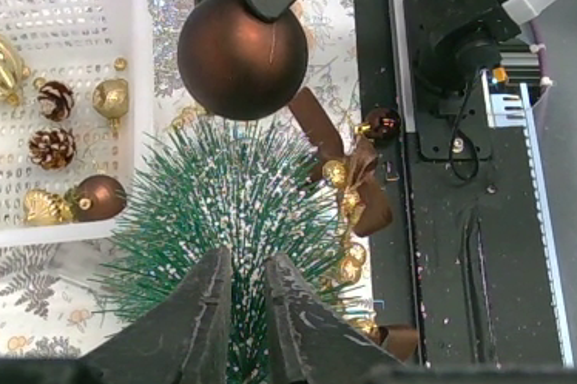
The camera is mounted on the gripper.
What's the lateral misalignment of the brown bow at (310, 116) relative to the jaws (millimeters)?
right by 38 mm
Is the brown ball at (242, 62) left or right of the gripper, and by how much (millimeters)?
left by 2 mm
